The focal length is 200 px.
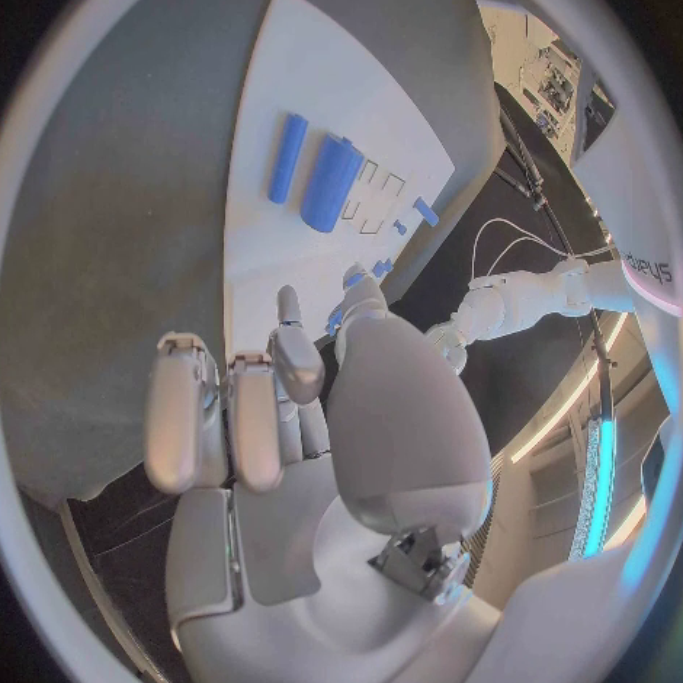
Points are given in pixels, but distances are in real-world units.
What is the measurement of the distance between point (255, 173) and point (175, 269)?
0.082 meters

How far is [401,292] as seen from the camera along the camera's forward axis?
2.563ft

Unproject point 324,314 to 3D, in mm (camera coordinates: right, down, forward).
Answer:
(-32, -42, 377)

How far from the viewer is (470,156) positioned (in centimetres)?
28.7

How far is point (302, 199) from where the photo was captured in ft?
0.487

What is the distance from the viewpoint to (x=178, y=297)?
5.05 inches

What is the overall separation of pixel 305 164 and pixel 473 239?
73.3cm

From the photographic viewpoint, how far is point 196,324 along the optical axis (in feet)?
0.541

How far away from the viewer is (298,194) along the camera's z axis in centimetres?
14.3

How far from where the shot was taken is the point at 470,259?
63.7cm

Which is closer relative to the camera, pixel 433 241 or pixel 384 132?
pixel 384 132

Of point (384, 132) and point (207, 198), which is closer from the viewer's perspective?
point (207, 198)

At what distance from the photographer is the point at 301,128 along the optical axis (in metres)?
0.090

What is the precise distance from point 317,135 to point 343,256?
0.513ft

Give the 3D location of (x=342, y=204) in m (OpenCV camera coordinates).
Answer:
(0.001, -0.088, 0.143)

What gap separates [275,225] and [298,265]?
0.064 meters

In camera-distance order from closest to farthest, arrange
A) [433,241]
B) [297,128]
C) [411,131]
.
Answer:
[297,128], [411,131], [433,241]

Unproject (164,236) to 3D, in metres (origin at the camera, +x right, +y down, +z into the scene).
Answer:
(-0.116, -0.056, 0.090)

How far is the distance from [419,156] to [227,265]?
0.808ft

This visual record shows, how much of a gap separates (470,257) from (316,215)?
29.01 inches

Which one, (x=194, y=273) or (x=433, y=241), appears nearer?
(x=194, y=273)

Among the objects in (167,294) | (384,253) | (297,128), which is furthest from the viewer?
(384,253)

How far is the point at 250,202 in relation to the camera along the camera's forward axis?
0.121 m
